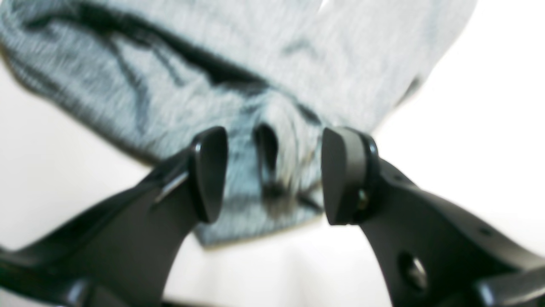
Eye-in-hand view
distant one of point 391,206, point 208,24: point 208,24
point 159,79 distance from lens (mm): 191
Euclidean distance point 277,172 to point 54,120 (mm): 185
point 298,18 depth from viewpoint (mm): 224
measured depth of point 277,172 (mm): 145
Euclidean distance point 159,79 to point 298,18 (mm): 142
depth of point 54,120 (mm): 181
